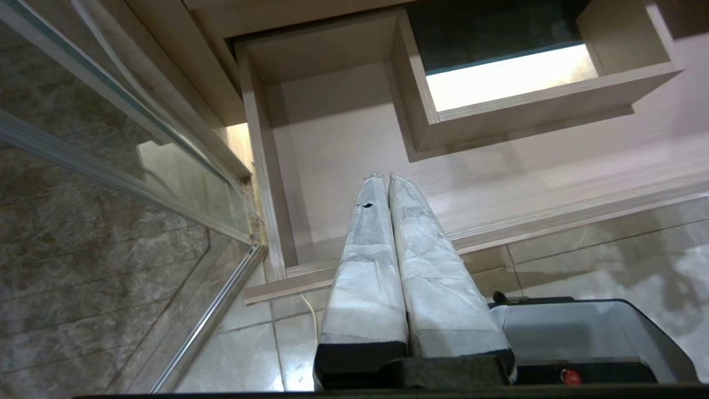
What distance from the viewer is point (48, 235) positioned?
852 mm

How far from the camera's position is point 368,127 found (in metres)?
0.653

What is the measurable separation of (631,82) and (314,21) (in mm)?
503

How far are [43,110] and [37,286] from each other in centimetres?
75.7

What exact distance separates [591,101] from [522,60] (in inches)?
7.77

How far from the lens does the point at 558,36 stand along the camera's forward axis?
74.3 centimetres

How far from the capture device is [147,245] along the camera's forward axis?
0.839m

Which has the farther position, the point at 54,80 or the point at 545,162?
the point at 545,162

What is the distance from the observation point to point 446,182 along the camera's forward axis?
2.073 feet

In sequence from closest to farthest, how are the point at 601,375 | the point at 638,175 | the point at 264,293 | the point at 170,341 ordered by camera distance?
the point at 264,293, the point at 601,375, the point at 638,175, the point at 170,341

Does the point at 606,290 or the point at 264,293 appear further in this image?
the point at 606,290

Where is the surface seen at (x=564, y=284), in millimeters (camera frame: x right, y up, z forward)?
(492, -176, 833)

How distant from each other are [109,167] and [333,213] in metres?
0.340

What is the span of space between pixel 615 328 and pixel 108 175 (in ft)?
2.463

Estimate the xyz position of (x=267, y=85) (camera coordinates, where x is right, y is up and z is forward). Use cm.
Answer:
(-16.2, 23.1, 66.8)

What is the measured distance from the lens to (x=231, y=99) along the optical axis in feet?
2.076

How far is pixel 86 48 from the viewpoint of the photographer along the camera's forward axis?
366 millimetres

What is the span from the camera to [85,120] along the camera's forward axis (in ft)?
1.128

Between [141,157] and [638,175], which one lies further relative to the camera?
[638,175]

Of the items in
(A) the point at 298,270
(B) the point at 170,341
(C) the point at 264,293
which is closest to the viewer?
(C) the point at 264,293

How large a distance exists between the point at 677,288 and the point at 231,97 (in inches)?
41.67

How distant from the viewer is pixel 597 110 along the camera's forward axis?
0.642 metres

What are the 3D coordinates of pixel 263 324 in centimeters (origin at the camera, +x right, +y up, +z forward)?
(-20.7, -26.4, 81.6)
